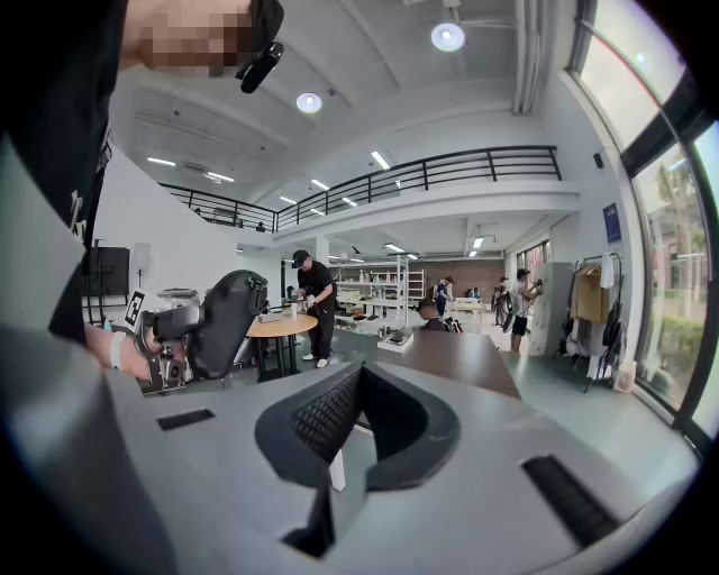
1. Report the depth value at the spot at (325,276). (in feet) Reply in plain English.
Close to 7.2 ft.
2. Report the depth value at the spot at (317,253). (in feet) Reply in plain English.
Close to 14.0 ft.
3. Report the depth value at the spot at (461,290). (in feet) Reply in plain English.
Close to 19.2 ft.
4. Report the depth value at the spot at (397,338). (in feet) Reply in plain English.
Close to 3.8 ft.
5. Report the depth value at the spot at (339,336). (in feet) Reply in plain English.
Close to 12.1 ft.
